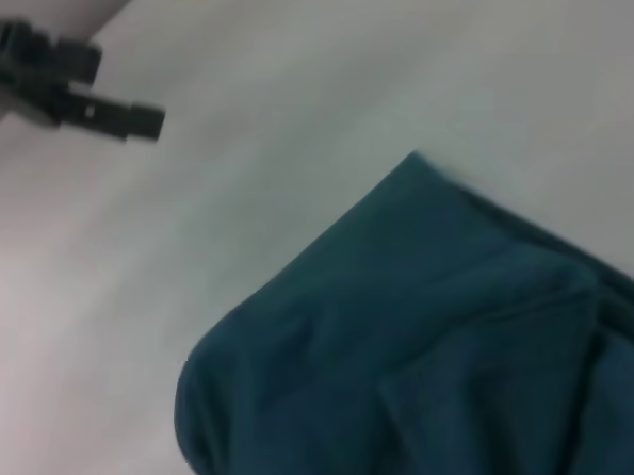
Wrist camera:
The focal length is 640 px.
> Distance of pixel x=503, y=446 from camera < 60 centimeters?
yes
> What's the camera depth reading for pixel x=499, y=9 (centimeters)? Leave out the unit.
45.6
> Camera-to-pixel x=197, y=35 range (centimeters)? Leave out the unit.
62.4
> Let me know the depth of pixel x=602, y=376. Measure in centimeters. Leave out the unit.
29.3
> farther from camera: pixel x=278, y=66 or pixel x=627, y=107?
pixel x=278, y=66
